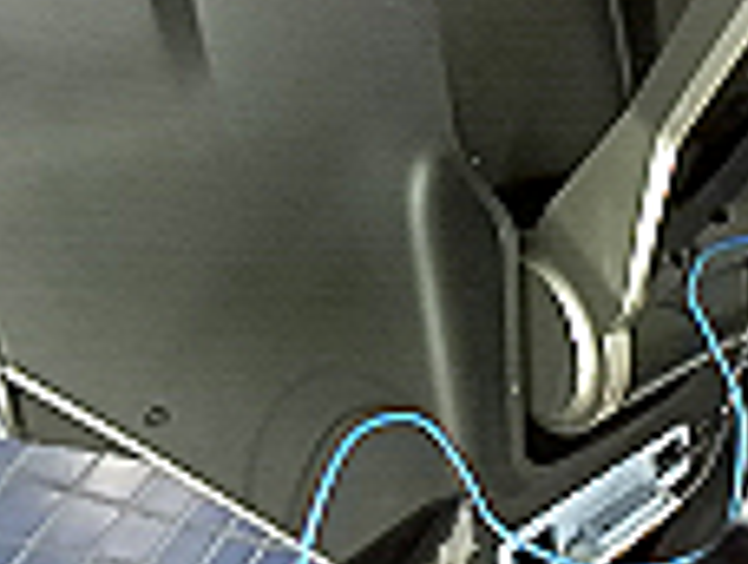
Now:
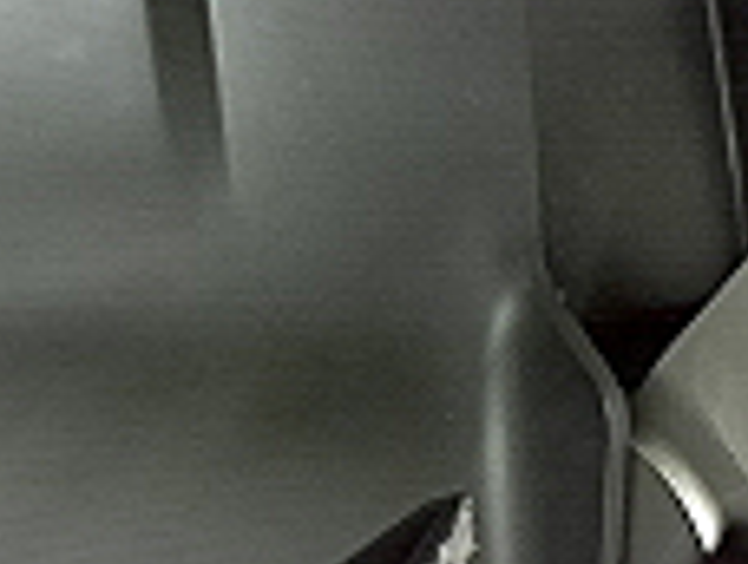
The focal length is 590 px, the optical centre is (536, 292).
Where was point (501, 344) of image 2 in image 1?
[424, 192]
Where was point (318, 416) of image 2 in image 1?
[292, 244]
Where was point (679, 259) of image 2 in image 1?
[576, 135]
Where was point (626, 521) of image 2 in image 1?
[524, 320]
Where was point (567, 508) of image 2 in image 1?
[480, 312]
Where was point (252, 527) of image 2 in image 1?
[255, 319]
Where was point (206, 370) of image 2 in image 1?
[211, 209]
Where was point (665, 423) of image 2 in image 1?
[545, 245]
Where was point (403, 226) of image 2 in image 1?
[341, 106]
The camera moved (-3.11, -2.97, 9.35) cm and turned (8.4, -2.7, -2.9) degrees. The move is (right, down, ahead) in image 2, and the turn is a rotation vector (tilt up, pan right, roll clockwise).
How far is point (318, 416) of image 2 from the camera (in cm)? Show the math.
Match in image 1: (292, 244)
Lens distortion: small
Corrected for the turn = (292, 244) rotated by (-8.4, 2.7, 2.9) degrees = (325, 319)
Shift in y = 319 - 416 = -97 px
Pixels from centre = 319 - 292 = 27 px
Depth = (focal length * move down - pixels from centre * move ahead) / shift = (590 * (-2.97) - 27 * 9.35) / (-97) = (-1752.3 - 252.45) / (-97) = -2004.75 / (-97) = 20.7 cm
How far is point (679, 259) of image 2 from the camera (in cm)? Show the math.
Match in image 1: (576, 135)
Lens distortion: small
Corrected for the turn = (576, 135) rotated by (-8.4, 2.7, 2.9) degrees = (608, 227)
Shift in x = 608 - 679 = -71 px
Pixels from centre = 608 - 536 = 72 px
Depth = (focal length * move right - pixels from centre * move ahead) / shift = (590 * (-3.11) - 72 * 9.35) / (-71) = (-1834.9 - 673.2) / (-71) = -2508.1 / (-71) = 35.3 cm
